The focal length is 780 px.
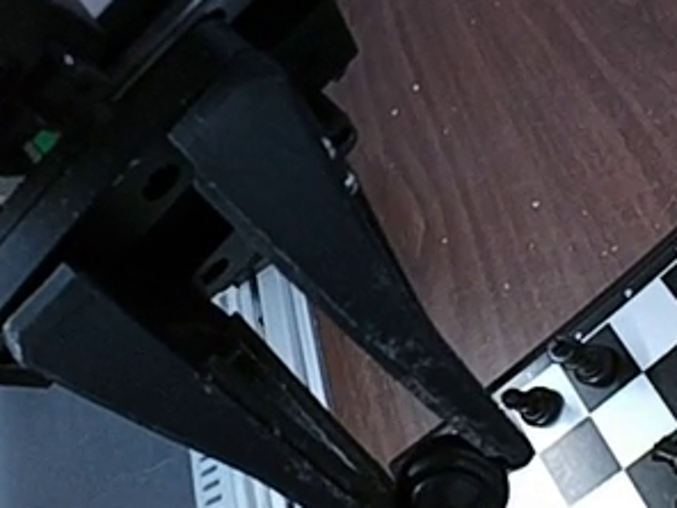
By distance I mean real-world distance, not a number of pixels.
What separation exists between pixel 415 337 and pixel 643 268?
0.851 feet

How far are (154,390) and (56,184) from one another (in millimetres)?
36

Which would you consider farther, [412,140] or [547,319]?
[412,140]

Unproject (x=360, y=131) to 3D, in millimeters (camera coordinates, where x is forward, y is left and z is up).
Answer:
(542, -15, 86)

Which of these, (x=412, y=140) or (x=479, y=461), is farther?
(x=412, y=140)

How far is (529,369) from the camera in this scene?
1.214 ft

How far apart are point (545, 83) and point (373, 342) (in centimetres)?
36.2

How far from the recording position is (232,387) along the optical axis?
0.12 m

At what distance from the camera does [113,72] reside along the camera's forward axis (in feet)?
0.41

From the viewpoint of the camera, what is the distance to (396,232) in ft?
1.59

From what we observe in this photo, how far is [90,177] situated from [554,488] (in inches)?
11.21

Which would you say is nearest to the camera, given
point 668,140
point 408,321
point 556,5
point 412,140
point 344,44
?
point 408,321

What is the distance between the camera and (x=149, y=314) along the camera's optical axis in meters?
0.13

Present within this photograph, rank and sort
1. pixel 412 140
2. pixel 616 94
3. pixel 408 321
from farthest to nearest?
pixel 412 140, pixel 616 94, pixel 408 321

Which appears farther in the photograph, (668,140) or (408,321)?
(668,140)

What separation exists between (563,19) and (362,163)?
167 mm

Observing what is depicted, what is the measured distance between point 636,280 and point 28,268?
0.29 metres

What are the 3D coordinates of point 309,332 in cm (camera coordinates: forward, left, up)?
(50.4, 1.9, -5.1)

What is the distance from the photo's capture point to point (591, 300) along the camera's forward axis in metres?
0.36

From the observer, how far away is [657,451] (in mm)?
302

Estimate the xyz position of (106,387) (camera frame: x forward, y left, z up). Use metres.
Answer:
(0.119, 0.037, -0.022)

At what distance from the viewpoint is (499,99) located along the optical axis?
46.5cm

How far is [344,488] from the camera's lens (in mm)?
124
